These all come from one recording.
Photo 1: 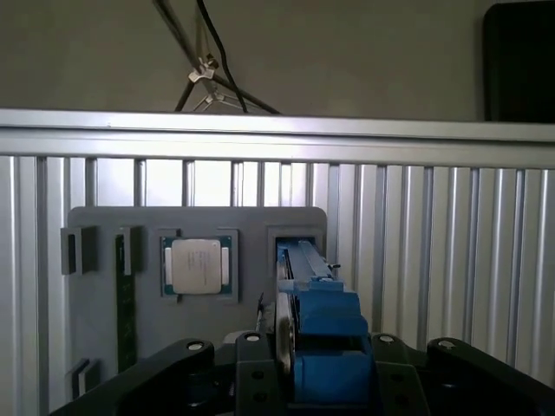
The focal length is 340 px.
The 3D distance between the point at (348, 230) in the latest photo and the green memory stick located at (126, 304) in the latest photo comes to 18.6 centimetres.
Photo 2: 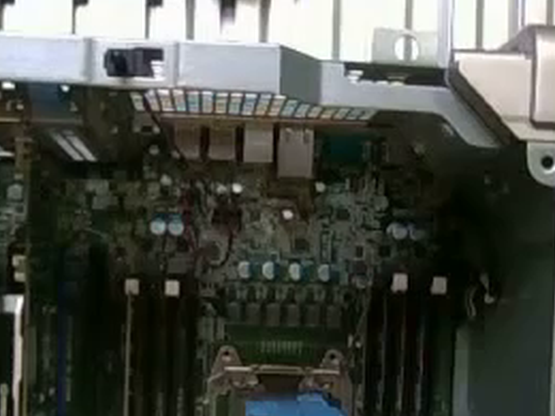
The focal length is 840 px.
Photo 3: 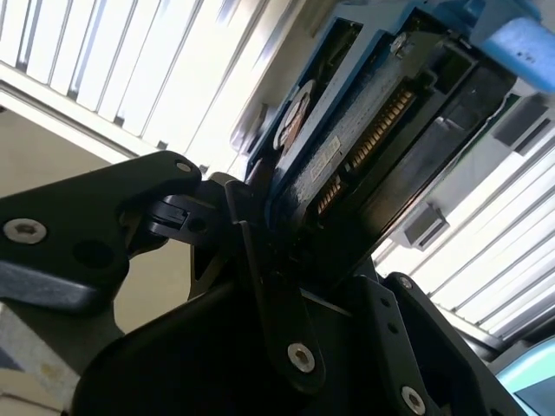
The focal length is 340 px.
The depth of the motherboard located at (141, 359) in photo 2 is 42.4 centimetres.
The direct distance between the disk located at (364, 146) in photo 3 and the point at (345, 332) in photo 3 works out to 5.0 centimetres.
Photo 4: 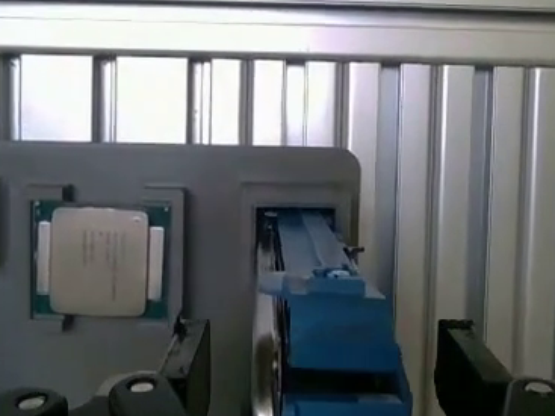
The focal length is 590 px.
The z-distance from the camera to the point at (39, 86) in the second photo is 31.8 centimetres.
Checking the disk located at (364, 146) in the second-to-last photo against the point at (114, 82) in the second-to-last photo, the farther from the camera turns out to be the point at (114, 82) in the second-to-last photo.
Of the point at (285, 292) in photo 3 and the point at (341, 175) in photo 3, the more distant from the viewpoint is the point at (341, 175) in photo 3.
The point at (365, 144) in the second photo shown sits 44.1 centimetres from the camera.
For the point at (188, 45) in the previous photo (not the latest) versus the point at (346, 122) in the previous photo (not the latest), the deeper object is the point at (188, 45) in the previous photo (not the latest).
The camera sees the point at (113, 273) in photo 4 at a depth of 23.3 centimetres.
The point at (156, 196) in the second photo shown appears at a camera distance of 43.5 centimetres.
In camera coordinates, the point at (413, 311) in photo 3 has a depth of 10.4 centimetres.
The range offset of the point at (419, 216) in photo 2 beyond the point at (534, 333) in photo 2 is 11.3 centimetres.
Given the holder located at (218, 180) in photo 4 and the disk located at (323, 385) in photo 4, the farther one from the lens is the holder.
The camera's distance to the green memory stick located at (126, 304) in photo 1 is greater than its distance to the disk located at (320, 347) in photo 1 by 15.8 centimetres.
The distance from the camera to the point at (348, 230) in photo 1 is 28.5 centimetres.
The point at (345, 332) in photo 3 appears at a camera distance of 8.6 centimetres.
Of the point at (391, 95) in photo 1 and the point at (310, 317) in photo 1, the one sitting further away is the point at (391, 95) in photo 1.
